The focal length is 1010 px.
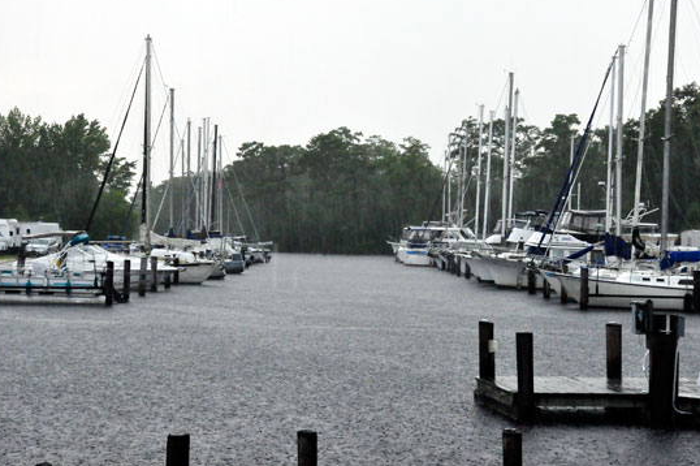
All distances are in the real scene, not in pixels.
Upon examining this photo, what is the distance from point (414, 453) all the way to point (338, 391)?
5450mm

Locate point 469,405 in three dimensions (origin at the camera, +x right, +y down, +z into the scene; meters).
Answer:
(2.16, 3.13, 18.27)

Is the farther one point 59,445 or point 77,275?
point 77,275

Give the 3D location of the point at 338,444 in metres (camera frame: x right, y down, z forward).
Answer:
(-0.17, 3.20, 15.25)

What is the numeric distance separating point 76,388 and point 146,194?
32.0m

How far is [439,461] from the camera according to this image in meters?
14.2

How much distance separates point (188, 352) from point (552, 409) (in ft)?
37.0

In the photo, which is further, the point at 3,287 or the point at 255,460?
the point at 3,287

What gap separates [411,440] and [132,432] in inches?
170

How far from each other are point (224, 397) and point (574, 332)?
1613cm

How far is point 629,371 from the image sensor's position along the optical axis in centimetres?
2241

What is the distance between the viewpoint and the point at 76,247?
43017 millimetres

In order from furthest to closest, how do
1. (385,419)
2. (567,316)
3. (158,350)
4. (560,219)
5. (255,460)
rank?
(560,219) → (567,316) → (158,350) → (385,419) → (255,460)

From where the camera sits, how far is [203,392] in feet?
63.9

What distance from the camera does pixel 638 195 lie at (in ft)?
144

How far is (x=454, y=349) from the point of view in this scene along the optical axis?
27.4 metres

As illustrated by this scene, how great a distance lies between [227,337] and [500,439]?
15419 mm

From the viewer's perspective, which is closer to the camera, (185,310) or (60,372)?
(60,372)

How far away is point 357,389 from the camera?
20197mm

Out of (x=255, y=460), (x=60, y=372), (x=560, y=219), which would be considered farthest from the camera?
(x=560, y=219)

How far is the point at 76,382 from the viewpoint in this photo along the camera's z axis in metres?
20.3

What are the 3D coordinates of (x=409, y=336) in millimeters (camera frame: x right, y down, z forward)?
(1823, 3186, 31004)

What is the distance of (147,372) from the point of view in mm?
21855
